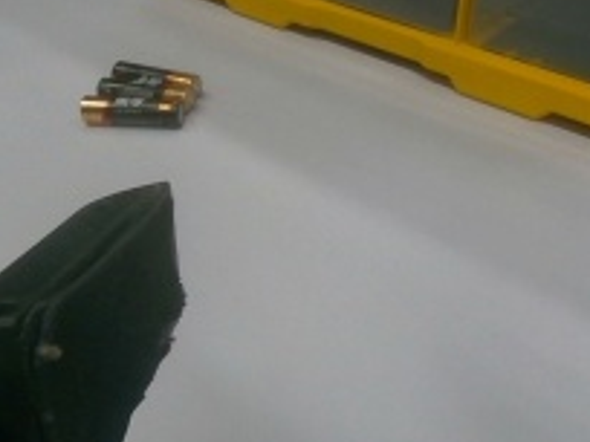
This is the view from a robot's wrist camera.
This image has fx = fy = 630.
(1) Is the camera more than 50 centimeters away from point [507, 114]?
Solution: no
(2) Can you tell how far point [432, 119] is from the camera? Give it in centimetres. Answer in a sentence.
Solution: I'd say 33 centimeters.
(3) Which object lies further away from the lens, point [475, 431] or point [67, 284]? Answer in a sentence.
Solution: Point [475, 431] is further away.
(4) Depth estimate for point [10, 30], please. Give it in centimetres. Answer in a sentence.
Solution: It's roughly 43 centimeters from the lens.
